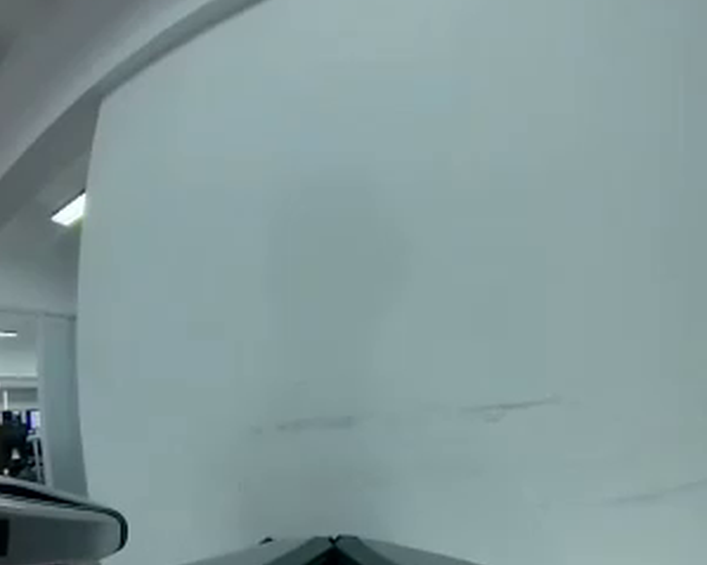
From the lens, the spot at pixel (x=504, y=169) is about 54.8 centimetres away.
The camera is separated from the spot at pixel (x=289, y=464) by 53.7 centimetres.
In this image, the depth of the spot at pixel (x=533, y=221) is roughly 51.4 centimetres.
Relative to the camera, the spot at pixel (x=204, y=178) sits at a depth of 75.7 centimetres.
